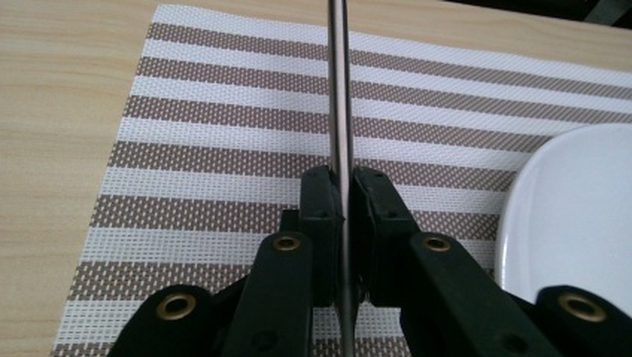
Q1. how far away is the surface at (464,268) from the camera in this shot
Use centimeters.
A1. roughly 6.3 centimeters

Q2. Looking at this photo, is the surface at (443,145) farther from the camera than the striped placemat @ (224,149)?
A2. yep

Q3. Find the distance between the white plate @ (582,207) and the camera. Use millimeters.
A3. roughly 134 millimeters

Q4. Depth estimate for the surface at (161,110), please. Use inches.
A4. roughly 5.1 inches

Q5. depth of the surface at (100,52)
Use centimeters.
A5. roughly 13.9 centimeters

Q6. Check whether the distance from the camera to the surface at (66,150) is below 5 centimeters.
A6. nope

